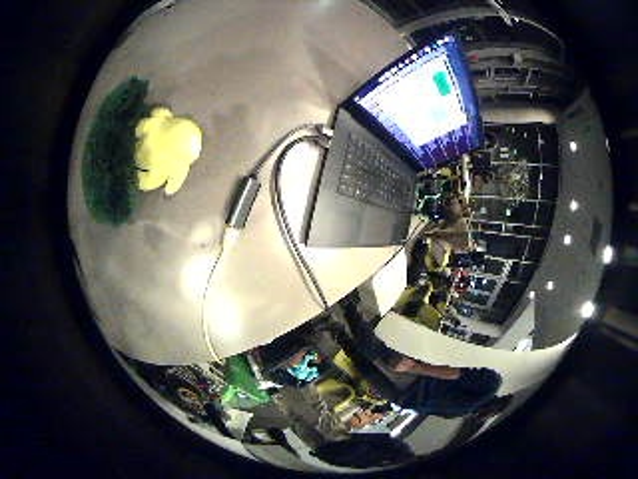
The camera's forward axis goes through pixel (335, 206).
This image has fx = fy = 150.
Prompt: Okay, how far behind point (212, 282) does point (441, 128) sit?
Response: 14.4 cm.

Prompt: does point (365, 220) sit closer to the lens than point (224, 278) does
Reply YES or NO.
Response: NO.

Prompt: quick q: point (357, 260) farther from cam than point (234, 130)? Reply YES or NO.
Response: YES.

